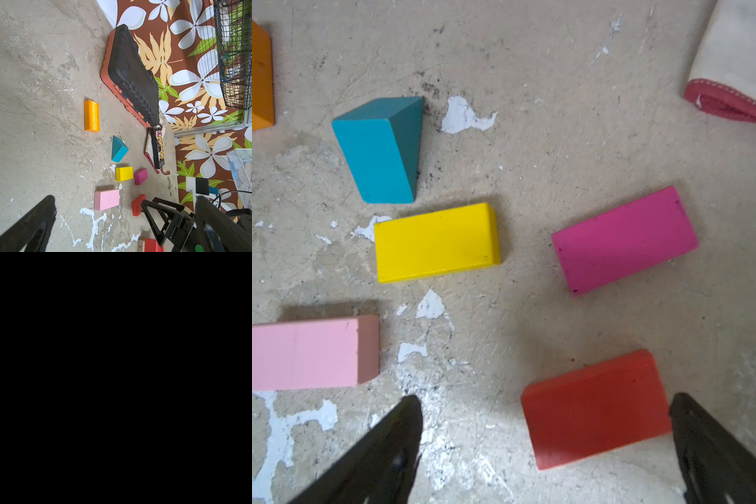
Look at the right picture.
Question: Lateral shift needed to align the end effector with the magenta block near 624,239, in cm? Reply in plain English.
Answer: The lateral shift required before the jaws line up with the magenta block near 624,239 is 3.7cm right.

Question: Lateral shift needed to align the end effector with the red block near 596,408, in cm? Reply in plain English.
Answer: The lateral shift required before the jaws line up with the red block near 596,408 is 2.3cm right.

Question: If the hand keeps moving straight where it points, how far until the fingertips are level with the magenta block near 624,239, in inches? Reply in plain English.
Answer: In the pointing direction, the distance still to close between the jaws and the magenta block near 624,239 is 2.1in.

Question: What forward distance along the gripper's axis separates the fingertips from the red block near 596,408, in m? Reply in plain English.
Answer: Along the gripper's pointing direction, the red block near 596,408 lies ahead of the fingertips by 0.018m.

